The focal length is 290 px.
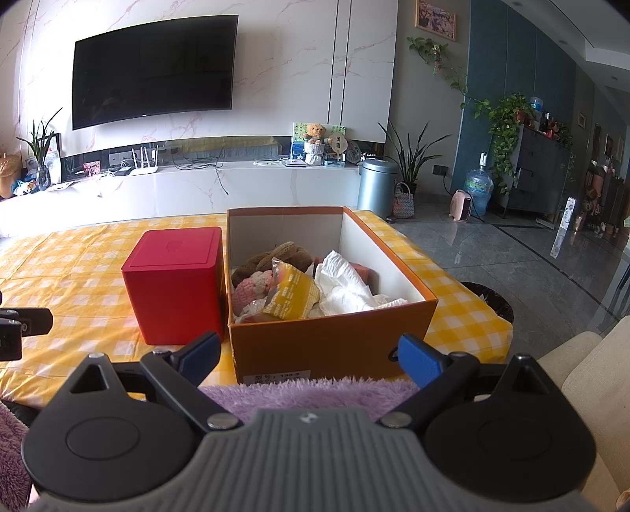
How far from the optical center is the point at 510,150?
7.114 feet

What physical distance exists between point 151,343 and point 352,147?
207.8 centimetres

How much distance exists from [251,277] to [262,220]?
0.15 meters

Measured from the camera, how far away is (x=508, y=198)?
2.35 meters

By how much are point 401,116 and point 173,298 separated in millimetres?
2327

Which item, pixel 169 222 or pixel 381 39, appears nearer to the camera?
pixel 169 222

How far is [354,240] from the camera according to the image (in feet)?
1.65

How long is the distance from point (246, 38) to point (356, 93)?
2.961 ft

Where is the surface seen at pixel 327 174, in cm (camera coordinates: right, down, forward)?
(10.7, -62.4, 196.0)

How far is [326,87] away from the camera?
1.85 meters

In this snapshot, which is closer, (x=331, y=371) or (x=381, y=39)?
(x=331, y=371)

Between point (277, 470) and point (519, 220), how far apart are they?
3280 mm

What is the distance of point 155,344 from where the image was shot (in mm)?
348

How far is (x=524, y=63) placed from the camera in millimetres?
1906

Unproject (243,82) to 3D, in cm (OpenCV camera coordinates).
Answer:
(-46.4, -125.4, 170.5)

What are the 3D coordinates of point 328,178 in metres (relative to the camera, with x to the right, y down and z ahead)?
(0.119, -0.600, 1.975)

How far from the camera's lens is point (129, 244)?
0.59 m

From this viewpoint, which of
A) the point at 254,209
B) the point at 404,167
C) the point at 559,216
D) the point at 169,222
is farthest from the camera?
the point at 559,216

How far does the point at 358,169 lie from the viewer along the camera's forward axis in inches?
79.40

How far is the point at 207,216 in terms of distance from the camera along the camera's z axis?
2.445ft

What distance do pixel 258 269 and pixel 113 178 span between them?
179.7 centimetres

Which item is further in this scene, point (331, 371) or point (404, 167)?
point (404, 167)

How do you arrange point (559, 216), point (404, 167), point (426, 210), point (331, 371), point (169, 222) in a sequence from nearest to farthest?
point (331, 371), point (169, 222), point (404, 167), point (426, 210), point (559, 216)
